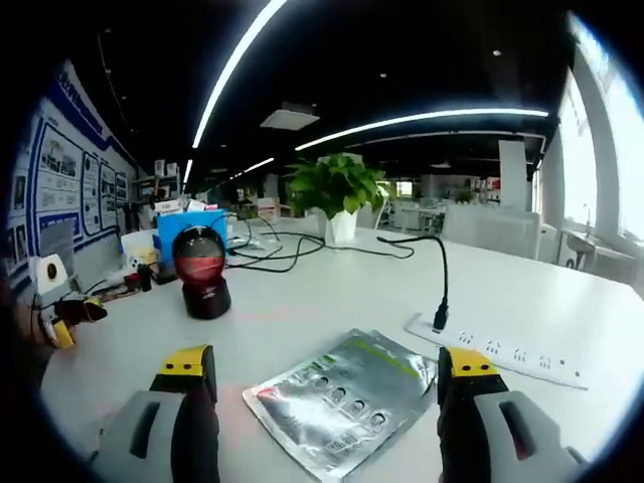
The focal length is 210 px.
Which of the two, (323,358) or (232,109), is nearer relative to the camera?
(323,358)

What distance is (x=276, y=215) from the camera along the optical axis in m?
1.271

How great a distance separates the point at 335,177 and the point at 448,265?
0.420 m

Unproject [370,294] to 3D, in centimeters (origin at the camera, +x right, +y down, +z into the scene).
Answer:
(6.3, 8.2, 36.9)

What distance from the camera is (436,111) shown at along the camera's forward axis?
9.462 ft

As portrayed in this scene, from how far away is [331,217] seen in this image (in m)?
0.711

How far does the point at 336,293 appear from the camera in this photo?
1.238 feet

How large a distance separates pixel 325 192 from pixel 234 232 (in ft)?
1.912

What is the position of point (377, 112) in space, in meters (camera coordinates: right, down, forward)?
(0.815, -2.584, 3.413)

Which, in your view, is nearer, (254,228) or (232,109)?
(254,228)

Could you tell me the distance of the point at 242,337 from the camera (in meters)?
0.243

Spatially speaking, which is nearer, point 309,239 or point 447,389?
point 447,389

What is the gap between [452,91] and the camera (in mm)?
2211

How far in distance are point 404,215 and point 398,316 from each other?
4.120 metres

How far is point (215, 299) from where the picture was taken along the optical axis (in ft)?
0.916

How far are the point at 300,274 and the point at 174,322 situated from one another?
28.6cm

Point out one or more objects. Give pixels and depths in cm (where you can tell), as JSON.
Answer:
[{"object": "white table", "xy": [302, 312], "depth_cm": 31.2}, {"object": "blue box", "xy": [169, 233], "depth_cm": 47.4}, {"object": "potted plant", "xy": [337, 191], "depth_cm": 66.2}, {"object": "white power strip", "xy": [503, 354], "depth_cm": 17.4}, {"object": "gooseneck cable", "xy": [446, 281]}, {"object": "red-and-black scanner", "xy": [202, 274], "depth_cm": 27.0}]

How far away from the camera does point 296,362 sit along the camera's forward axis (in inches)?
8.13
